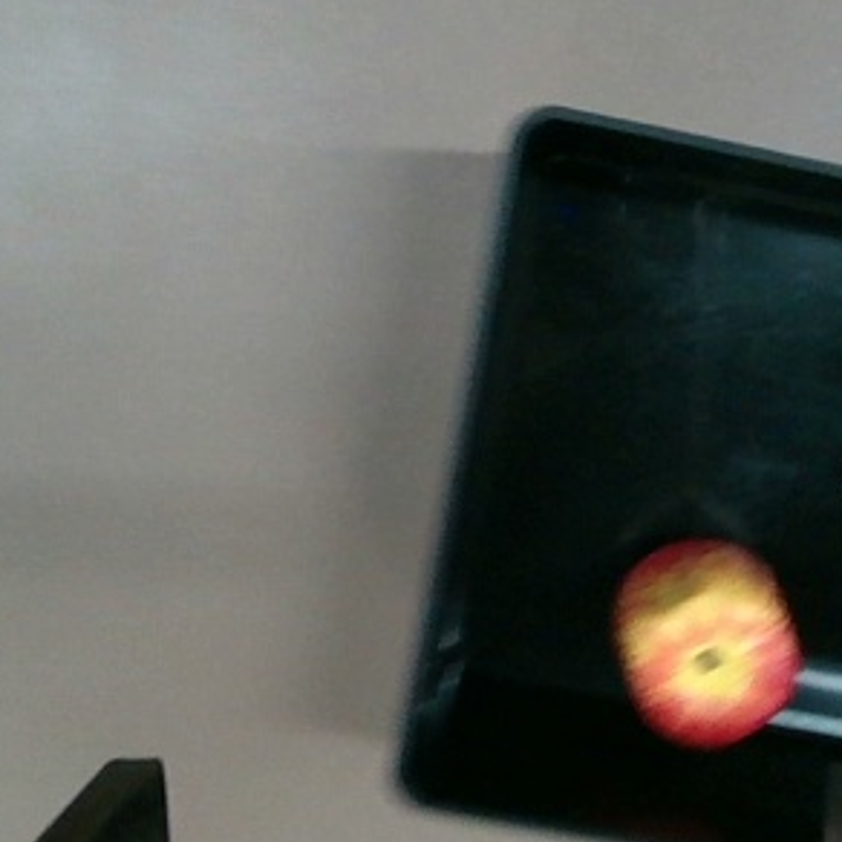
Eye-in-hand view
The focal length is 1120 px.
- What's the apple @ column 707, row 641's width, in centimetres? Number only.
= 6.6
- The apple @ column 707, row 641 — depth, in centimetres? Number only.
= 41.3
